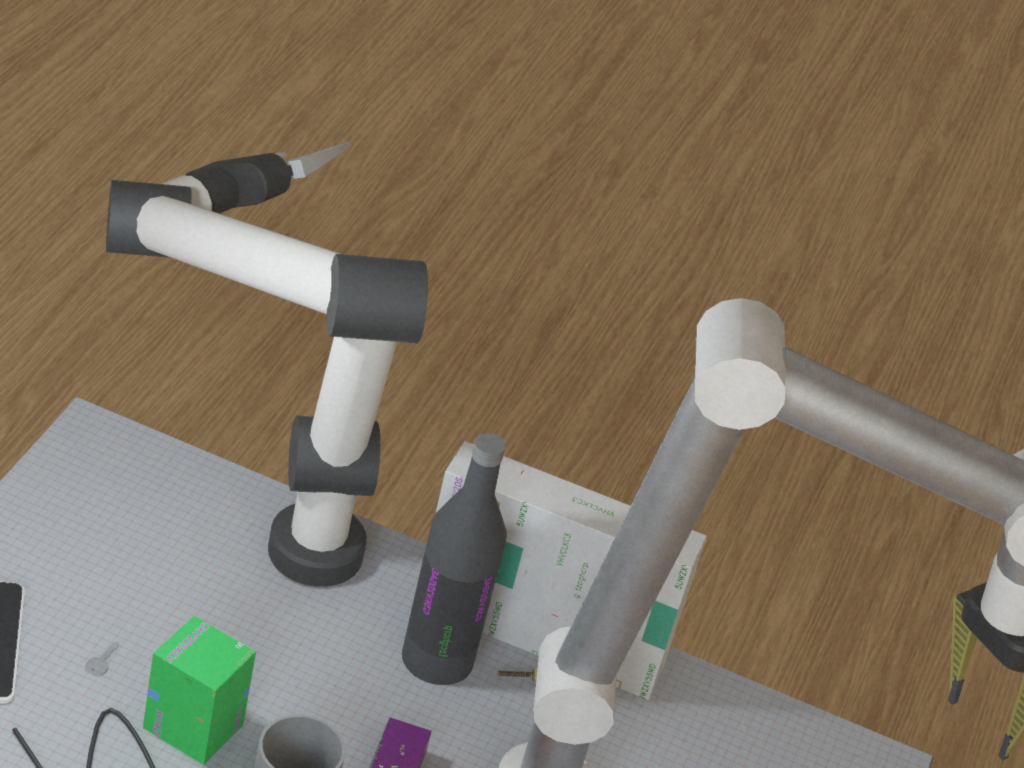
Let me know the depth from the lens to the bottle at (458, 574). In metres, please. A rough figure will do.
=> 2.4 m
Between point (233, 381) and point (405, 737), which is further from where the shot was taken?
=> Point (233, 381)
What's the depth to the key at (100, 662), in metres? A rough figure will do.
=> 2.5 m
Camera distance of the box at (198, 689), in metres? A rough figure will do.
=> 2.3 m
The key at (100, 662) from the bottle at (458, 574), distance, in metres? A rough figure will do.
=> 0.4 m
